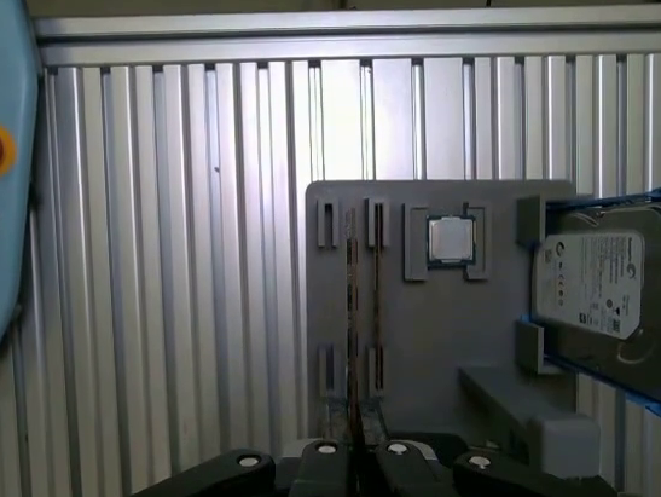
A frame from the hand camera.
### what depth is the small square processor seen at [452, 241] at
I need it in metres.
approx. 0.35 m

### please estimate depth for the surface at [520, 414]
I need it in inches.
approx. 10 in

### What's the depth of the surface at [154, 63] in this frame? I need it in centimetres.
approx. 36 cm

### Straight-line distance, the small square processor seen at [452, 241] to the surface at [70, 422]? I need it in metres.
approx. 0.33 m

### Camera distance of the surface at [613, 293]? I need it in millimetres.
approx. 271 mm

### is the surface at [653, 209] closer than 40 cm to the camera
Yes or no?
yes

